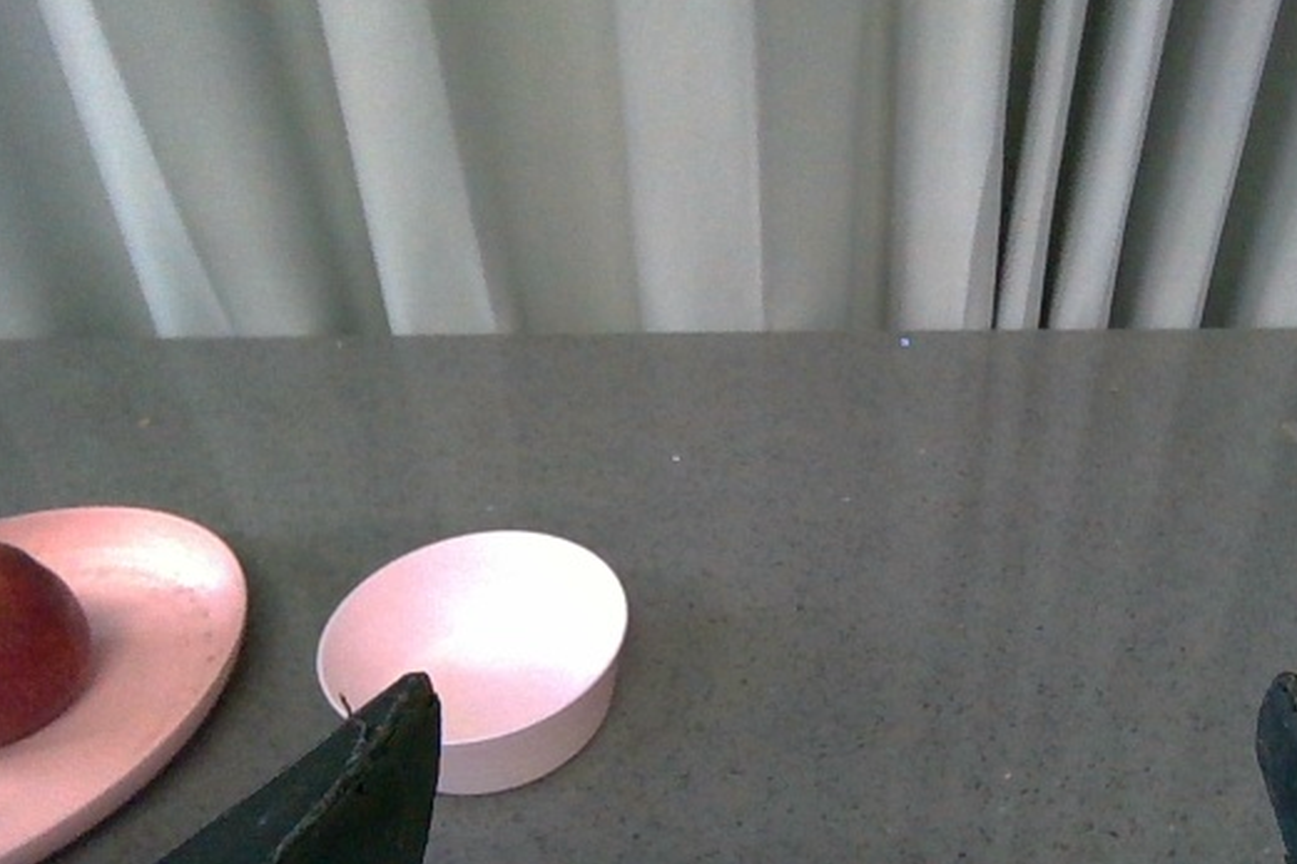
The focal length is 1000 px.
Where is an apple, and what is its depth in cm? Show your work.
Position in the image: (28, 618)
Edge pixels: (31, 556), (31, 733)
Span in the image = 733 − 556 = 177 px
Real span ≈ 6.9 cm
Depth = focal length × real span ÷ span in the image = 1000 × 6.9 ÷ 177 = 39.0 cm
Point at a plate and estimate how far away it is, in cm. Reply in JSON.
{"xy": [160, 591], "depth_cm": 46.5}
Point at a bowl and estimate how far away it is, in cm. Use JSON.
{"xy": [509, 616], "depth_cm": 44.1}
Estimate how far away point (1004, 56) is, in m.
0.580
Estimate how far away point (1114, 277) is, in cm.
68.0
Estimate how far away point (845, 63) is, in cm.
61.9
